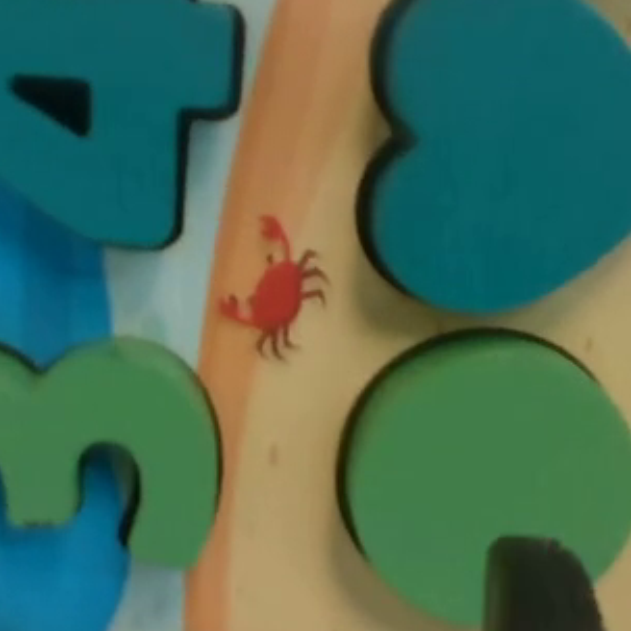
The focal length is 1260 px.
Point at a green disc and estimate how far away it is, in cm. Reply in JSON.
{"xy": [486, 471], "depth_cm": 14.1}
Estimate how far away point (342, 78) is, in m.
0.136
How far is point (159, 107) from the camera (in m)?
0.129
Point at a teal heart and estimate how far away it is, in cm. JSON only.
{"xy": [517, 134], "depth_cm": 13.2}
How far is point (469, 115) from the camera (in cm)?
13.1
